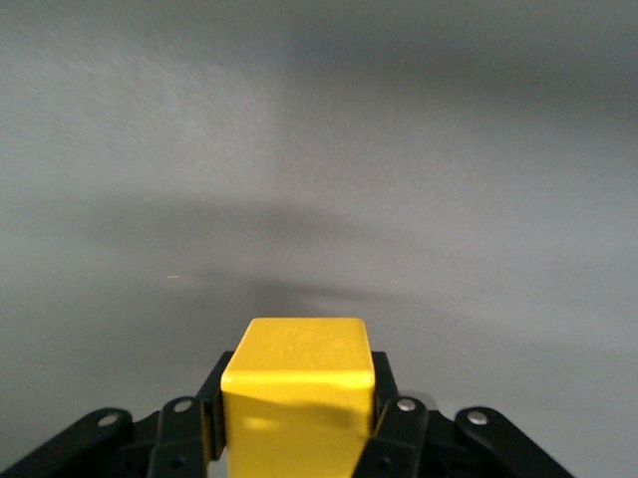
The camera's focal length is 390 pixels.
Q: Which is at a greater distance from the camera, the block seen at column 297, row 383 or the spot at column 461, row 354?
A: The spot at column 461, row 354.
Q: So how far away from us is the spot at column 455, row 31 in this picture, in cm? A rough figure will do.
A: 21 cm.
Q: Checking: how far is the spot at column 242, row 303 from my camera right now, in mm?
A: 249 mm.
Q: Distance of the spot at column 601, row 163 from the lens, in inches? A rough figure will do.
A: 9 in.
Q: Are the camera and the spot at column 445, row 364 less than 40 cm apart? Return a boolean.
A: True
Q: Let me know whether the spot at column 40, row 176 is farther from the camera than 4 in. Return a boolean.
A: True
